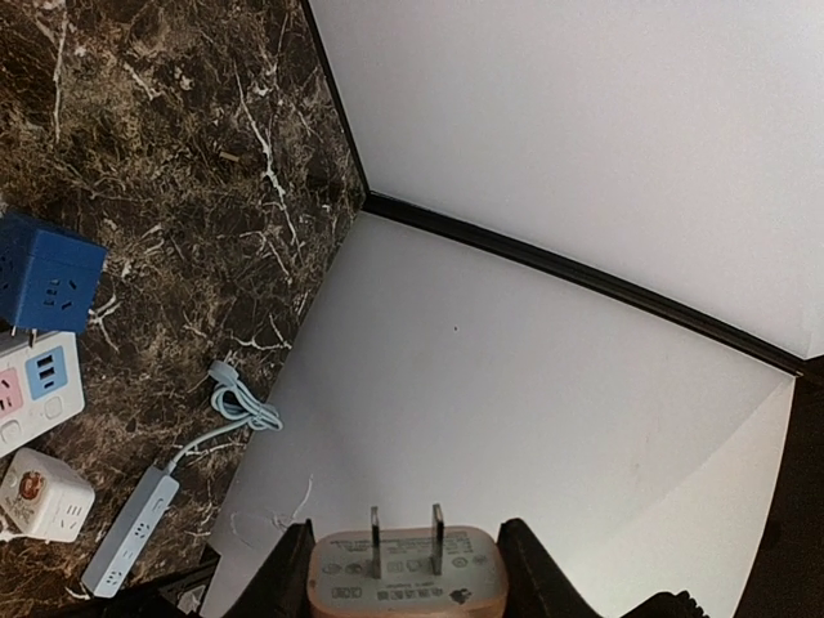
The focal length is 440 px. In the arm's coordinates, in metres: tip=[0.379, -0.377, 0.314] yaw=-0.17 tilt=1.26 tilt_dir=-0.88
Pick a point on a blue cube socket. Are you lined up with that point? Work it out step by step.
Blue cube socket: pixel (49, 264)
Going straight down, the gripper lands: left of the picture
Gap right in the picture ≈ 0.032 m
Gap up in the picture ≈ -0.051 m
Picture right, in the arm's axes = (cos(yaw), sin(yaw)) = (cos(-0.17), sin(-0.17)) = (0.986, -0.169)
Picture up, in the arm's axes = (-sin(yaw), cos(yaw)) = (0.169, 0.986)
Move = gap right × picture right + gap up × picture up = 0.032 × (0.986, -0.169) + (-0.051) × (0.169, 0.986) = (0.023, -0.056) m
Target = tip + move = (0.379, -0.377) + (0.023, -0.056) = (0.402, -0.433) m
Distance to move = √(0.023² + (-0.056)²) = 0.061 m
Lined up (within 0.02 m)? 0.061 ≥ 0.02, so no
